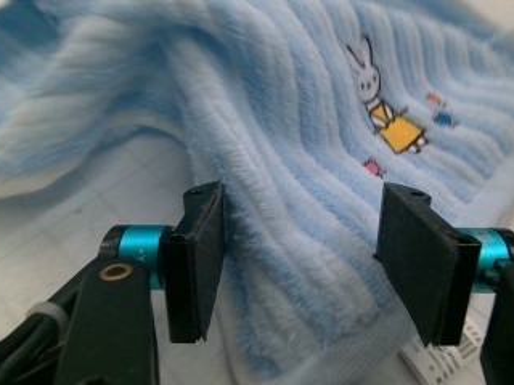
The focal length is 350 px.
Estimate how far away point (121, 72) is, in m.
0.122
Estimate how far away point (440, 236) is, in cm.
7.0
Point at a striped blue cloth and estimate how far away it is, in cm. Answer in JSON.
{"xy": [326, 98], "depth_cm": 12.6}
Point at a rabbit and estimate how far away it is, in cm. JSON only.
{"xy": [402, 132], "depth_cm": 15.9}
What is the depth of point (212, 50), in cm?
10.3
